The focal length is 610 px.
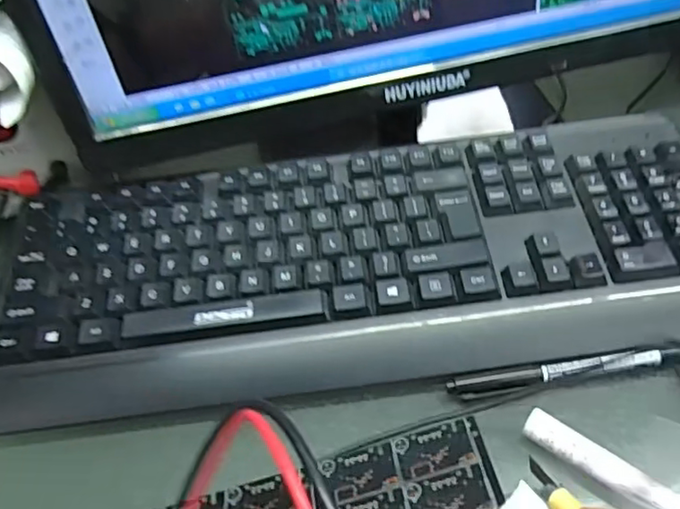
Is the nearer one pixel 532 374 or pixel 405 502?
pixel 405 502

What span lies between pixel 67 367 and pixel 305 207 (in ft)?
0.531

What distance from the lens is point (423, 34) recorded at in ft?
1.224

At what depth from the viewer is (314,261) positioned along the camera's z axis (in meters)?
0.358

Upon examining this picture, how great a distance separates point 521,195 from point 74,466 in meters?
0.401

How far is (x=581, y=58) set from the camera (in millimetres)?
404

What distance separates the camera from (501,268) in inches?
13.53

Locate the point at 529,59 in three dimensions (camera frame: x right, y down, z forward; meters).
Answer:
(0.125, -0.129, 0.395)

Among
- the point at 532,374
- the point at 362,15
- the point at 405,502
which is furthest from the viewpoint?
the point at 362,15

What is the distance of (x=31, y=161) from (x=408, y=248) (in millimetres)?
268

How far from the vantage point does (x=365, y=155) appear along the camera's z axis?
403mm

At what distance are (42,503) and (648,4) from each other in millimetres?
559

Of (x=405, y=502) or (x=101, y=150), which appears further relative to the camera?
(x=101, y=150)

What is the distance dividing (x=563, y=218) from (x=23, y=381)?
322mm

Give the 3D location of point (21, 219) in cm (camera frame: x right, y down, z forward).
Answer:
(-20.7, -2.3, 40.7)

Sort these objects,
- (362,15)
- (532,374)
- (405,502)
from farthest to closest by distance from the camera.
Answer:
(362,15) → (532,374) → (405,502)

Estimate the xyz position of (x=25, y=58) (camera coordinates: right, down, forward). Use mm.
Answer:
(-171, -107, 340)

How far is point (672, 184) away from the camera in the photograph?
37.1 centimetres

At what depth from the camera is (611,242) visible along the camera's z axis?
34.3cm

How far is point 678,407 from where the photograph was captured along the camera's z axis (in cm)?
30.9

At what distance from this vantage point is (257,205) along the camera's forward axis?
15.17 inches

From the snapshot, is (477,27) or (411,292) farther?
(477,27)

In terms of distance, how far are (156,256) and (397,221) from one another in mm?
147
